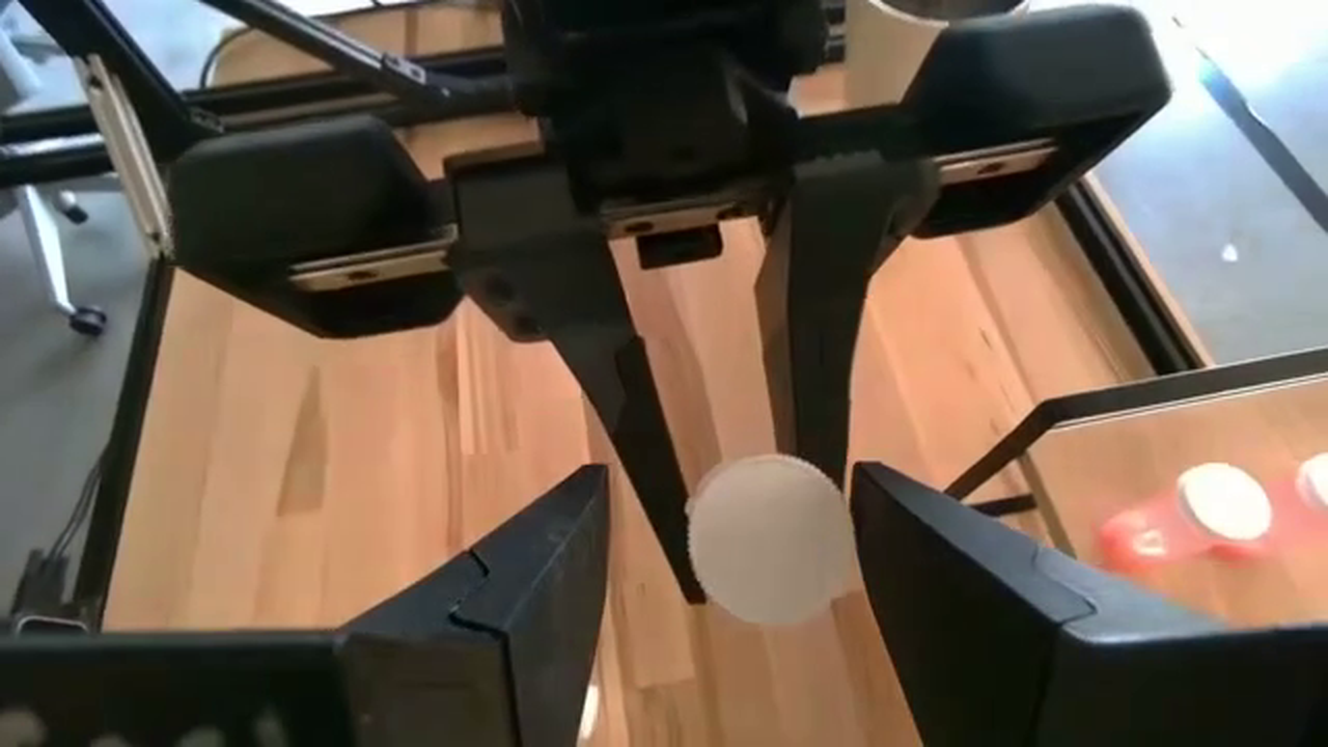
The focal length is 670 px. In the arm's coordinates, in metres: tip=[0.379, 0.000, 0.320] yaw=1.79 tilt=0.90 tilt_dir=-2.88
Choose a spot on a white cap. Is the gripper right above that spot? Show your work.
White cap: at (772, 526)
Going straight down, the gripper lands at: (742, 500)
Gap right in the image: about 0.005 m
Gap up in the image: about -0.004 m
Image right, in the arm's axes = (cos(yaw), sin(yaw)) = (cos(1.79), sin(1.79)) = (-0.217, 0.976)
Image up, in the arm's axes = (-sin(yaw), cos(yaw)) = (-0.976, -0.217)
Move = gap right * image right + gap up * image up = 0.005 * (-0.217, 0.976) + (-0.004) * (-0.976, -0.217) = (0.003, 0.006) m
New position = tip + move = (0.379, 0.000) + (0.003, 0.006) = (0.382, 0.006) m
Length of the move = sqrt(0.003^2 + 0.006^2) = 0.007 m
Lined up (within 0.02 m)? 0.007 < 0.02, so yes
